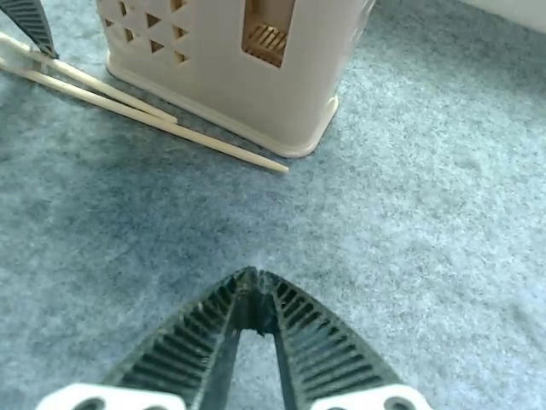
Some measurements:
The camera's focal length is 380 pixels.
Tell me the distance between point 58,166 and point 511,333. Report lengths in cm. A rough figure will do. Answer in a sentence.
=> Measured in 3D, the distance from point 58,166 to point 511,333 is 25 centimetres.
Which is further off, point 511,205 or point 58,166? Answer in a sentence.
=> Of point 511,205 and point 58,166, the one sitting further away is point 511,205.
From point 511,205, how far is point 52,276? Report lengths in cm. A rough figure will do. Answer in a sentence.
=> Between point 511,205 and point 52,276, the distance is 26 centimetres.
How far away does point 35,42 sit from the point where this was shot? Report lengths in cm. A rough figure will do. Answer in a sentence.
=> Point 35,42 sits 21 centimetres from the camera.
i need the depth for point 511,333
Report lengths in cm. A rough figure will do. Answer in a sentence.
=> Seen from the camera, point 511,333 lies at a depth of 20 centimetres.
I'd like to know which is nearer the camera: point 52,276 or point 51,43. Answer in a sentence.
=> Point 52,276 and point 51,43 differ in depth, and the closer of them is point 52,276.
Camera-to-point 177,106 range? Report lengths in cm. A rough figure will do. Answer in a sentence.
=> The distance between the lens and point 177,106 is 24 centimetres.
